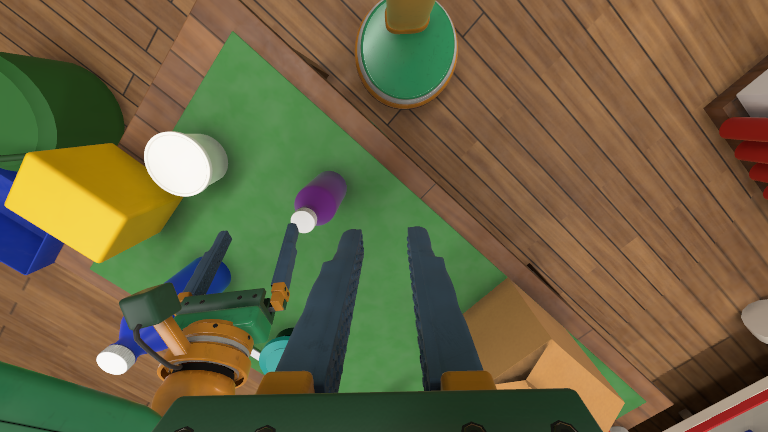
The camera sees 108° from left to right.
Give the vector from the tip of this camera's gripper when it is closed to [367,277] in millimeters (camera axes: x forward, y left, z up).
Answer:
(550, 42, -141)

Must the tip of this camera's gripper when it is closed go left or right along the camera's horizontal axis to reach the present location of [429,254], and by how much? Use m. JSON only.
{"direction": "right", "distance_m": 0.020}

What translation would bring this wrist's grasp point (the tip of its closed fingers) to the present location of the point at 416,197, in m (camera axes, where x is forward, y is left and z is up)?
(0.475, -0.073, 0.057)

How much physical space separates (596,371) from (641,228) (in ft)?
4.24

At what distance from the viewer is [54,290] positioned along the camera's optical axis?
5.578 ft

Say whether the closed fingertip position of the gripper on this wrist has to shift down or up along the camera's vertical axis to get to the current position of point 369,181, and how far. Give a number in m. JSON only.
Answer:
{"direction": "up", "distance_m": 0.091}

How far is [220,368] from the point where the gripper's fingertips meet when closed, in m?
0.19

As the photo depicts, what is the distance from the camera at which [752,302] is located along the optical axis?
64.46 inches

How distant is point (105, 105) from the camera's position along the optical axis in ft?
4.14

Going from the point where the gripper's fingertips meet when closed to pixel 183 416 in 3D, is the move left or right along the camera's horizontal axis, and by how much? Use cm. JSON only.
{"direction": "left", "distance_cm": 3.9}

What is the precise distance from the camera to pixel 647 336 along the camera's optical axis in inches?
68.30

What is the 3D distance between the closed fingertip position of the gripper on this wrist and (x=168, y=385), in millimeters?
208

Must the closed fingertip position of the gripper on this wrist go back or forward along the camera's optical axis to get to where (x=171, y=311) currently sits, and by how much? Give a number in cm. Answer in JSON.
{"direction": "forward", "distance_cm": 4.0}

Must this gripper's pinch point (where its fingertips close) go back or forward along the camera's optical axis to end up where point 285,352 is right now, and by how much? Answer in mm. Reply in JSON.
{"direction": "back", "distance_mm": 87}

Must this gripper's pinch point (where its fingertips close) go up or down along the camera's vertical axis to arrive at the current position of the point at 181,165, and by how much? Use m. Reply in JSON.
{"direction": "up", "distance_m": 0.111}

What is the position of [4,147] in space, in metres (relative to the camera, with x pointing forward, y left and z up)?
(1.073, 1.436, 0.259)

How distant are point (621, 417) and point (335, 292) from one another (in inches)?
48.62

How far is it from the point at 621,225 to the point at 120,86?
8.355 ft

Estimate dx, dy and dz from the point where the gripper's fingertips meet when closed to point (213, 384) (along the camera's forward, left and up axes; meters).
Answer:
(0.054, 0.134, -0.117)

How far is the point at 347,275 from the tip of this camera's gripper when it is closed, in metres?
0.05
